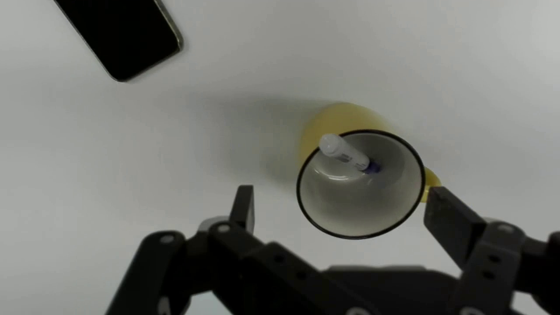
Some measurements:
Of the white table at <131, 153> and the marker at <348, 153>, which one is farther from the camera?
The white table.
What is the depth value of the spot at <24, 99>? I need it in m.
0.305 m.
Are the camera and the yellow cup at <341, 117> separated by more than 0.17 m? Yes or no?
Yes.
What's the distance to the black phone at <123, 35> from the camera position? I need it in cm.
27.1 cm.
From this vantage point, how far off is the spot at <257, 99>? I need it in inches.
11.9 in.
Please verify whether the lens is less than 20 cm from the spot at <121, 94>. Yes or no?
No.
